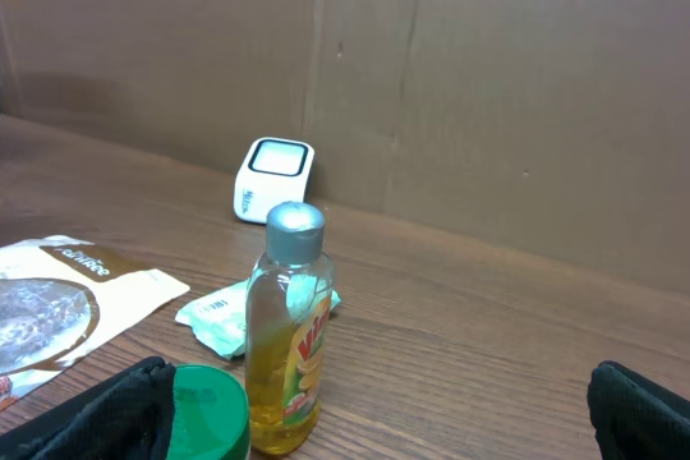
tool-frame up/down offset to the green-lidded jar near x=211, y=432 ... down: 9.2 cm
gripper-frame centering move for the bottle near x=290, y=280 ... left: 5.5 cm; down: 4.8 cm
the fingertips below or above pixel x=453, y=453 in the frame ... above
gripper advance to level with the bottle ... 12.0 cm
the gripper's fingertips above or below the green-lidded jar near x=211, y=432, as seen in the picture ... above
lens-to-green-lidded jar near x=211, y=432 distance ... 18.7 cm
